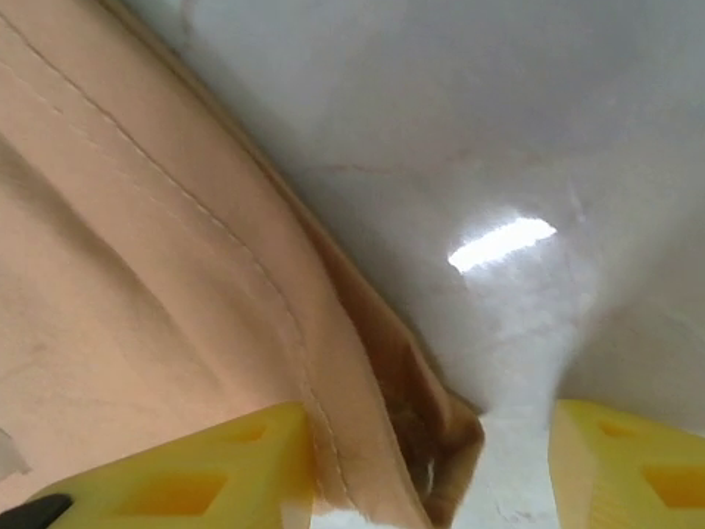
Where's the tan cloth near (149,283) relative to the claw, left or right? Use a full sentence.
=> The side of the gripper that the tan cloth near (149,283) is on is the left.
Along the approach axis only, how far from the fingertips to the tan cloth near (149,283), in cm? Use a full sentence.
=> Counting only the direction the gripper points, the tan cloth near (149,283) is ahead of the jaw tips by 1.0 centimeters.
